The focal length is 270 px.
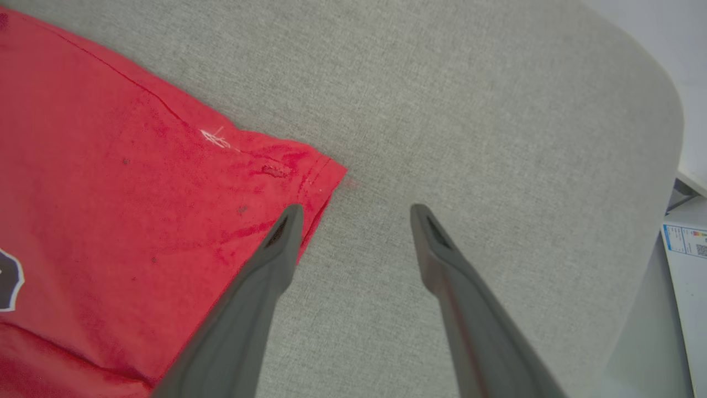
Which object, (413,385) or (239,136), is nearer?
(239,136)

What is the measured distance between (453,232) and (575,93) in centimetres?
15.2

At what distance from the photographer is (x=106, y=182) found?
0.161 metres

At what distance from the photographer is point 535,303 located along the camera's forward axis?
207mm

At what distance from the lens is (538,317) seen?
0.207 meters

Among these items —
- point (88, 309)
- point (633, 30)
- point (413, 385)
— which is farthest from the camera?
point (633, 30)

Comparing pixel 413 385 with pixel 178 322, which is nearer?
pixel 178 322

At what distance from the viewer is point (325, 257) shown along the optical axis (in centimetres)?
18.0

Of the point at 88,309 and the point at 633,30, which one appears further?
the point at 633,30

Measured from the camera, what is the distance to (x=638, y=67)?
0.746 feet

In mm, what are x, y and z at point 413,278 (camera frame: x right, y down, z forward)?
(43, 58, 190)

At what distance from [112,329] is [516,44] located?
0.343m

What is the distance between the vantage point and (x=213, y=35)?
0.168m

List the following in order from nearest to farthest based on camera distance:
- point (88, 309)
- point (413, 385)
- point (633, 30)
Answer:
point (88, 309)
point (413, 385)
point (633, 30)

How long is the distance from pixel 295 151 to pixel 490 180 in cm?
14.0

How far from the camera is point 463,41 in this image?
194 mm

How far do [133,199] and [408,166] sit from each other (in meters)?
0.176

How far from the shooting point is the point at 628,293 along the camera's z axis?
0.227 metres

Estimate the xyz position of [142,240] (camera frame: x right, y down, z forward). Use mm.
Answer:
(-130, 27, 165)

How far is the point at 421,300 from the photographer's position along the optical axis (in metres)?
0.191

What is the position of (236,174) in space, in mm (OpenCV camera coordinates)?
(-71, -13, 167)

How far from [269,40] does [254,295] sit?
0.165 m

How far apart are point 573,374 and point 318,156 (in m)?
0.272
